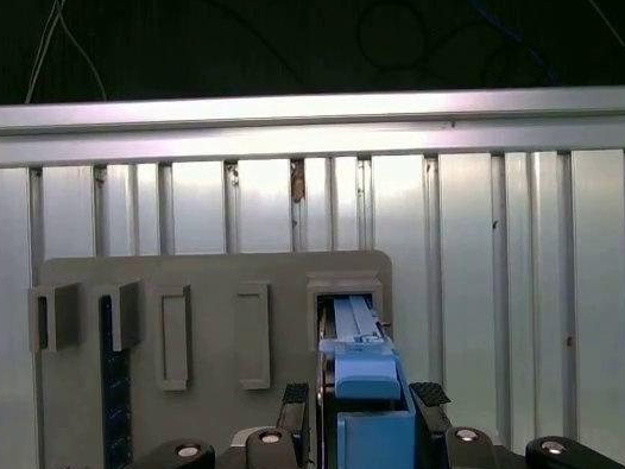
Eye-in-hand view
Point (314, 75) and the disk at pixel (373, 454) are 1.066m apart.
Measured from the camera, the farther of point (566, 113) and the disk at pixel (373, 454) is point (566, 113).
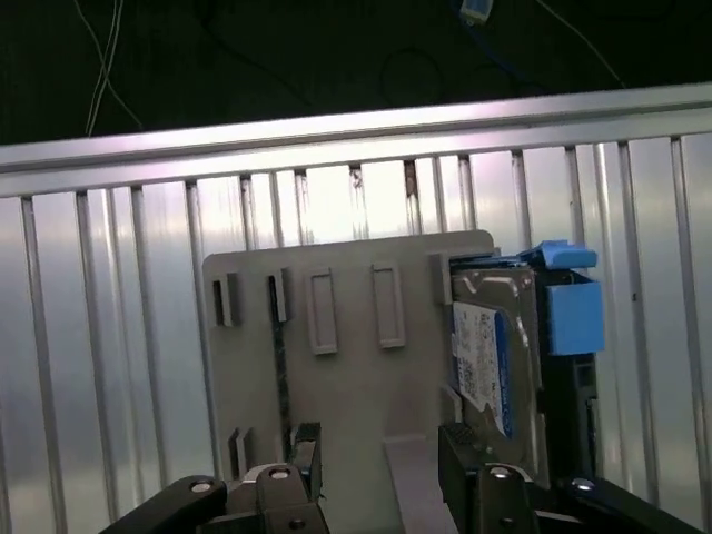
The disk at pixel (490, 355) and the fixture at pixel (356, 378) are 0.118m apart.
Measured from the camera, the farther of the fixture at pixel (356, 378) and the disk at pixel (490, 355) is the fixture.
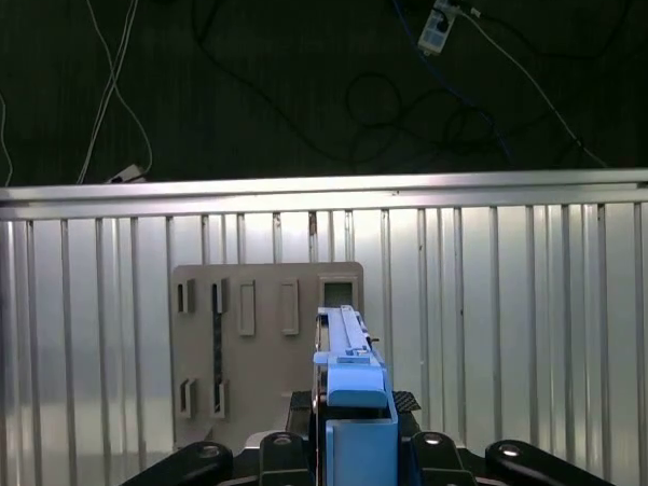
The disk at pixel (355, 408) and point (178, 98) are 1.358m apart.
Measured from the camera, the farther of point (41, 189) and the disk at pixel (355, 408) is point (41, 189).
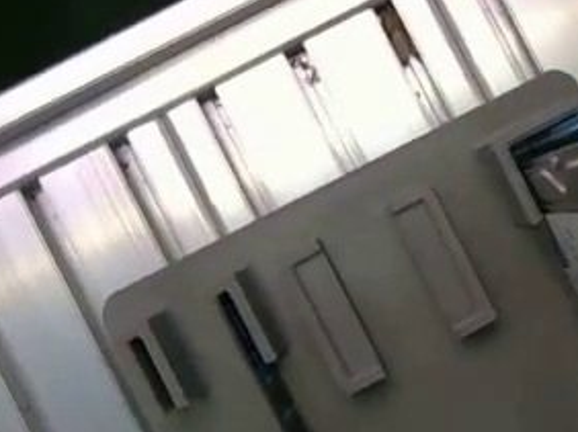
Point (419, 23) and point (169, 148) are 0.112m apart.
